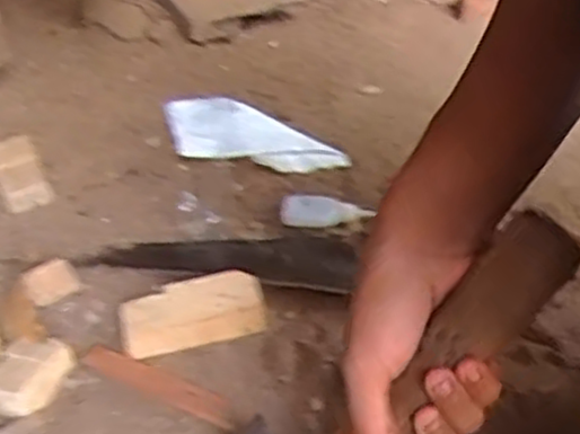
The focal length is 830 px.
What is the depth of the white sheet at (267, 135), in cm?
83.9
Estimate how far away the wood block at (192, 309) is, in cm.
64.2
